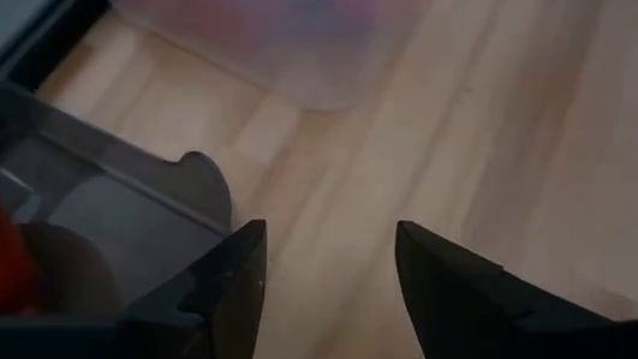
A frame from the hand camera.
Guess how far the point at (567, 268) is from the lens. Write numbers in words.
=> Six inches.
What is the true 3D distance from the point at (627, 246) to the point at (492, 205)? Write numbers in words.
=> Two inches.
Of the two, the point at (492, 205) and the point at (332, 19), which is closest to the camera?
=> The point at (332, 19).
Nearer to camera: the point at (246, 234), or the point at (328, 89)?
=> The point at (246, 234).
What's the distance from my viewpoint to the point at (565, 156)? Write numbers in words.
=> Seven inches.
